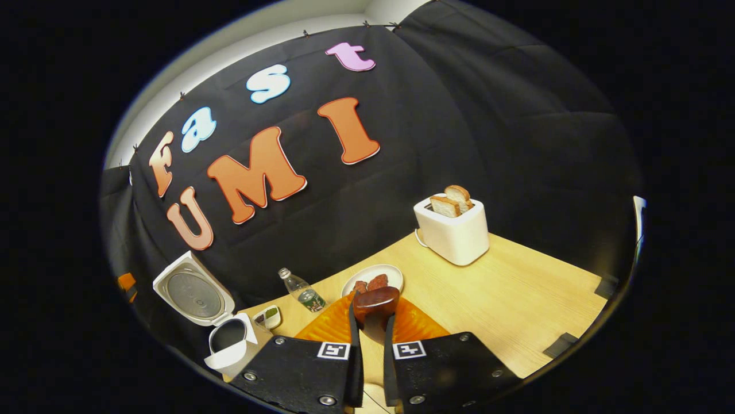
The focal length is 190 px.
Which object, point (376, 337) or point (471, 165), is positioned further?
point (471, 165)

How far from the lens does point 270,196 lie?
633 millimetres

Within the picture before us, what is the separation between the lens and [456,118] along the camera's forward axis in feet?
2.403

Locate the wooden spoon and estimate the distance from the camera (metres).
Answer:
(376, 305), 0.095 metres

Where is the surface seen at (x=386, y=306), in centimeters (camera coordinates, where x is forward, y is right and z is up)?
(9.6, 1.0, -6.5)

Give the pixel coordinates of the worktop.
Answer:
(517, 287)

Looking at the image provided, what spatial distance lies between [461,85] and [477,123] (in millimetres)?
224

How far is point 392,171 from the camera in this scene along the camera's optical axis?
0.729 m

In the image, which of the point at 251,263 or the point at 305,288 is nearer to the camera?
the point at 305,288

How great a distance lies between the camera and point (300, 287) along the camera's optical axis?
0.407m

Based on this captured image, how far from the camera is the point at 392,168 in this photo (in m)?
0.727

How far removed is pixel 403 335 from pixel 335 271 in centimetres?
75.6

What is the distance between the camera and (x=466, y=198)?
1.340 feet

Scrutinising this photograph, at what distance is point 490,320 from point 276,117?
3.111 ft

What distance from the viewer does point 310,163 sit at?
2.112ft

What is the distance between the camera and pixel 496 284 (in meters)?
0.308

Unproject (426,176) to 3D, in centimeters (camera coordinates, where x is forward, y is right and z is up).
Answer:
(77.1, 25.0, 17.1)

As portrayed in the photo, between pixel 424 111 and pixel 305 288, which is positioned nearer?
pixel 305 288

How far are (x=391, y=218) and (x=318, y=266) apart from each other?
40.0 cm
